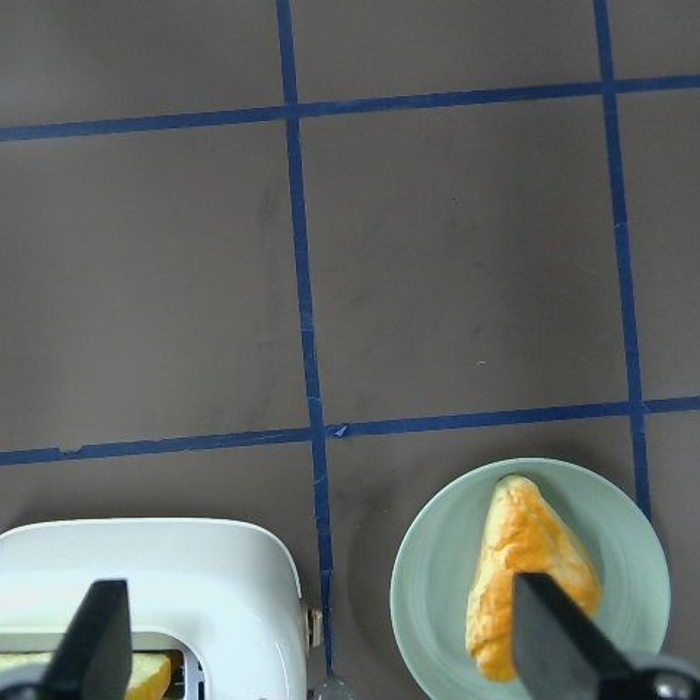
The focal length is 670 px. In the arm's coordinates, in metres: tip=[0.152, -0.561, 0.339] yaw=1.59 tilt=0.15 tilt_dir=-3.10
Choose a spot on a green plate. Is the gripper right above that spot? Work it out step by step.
Green plate: pixel (425, 613)
Spot straight below the gripper: (287, 456)
Offset right in the image ≈ 0.099 m
Offset up in the image ≈ -0.116 m
Image right, in the arm's axes = (cos(yaw), sin(yaw)) = (cos(1.59), sin(1.59)) = (-0.019, 1.000)
Image up, in the arm's axes = (-sin(yaw), cos(yaw)) = (-1.000, -0.019)
Move = offset right * image right + offset up * image up = 0.099 * (-0.019, 1.000) + (-0.116) * (-1.000, -0.019) = (0.114, 0.101) m
New position = tip + move = (0.152, -0.561) + (0.114, 0.101) = (0.266, -0.460) m
Length of the move = sqrt(0.114^2 + 0.101^2) = 0.152 m
Lined up (within 0.02 m)? 0.152 >= 0.02, so no
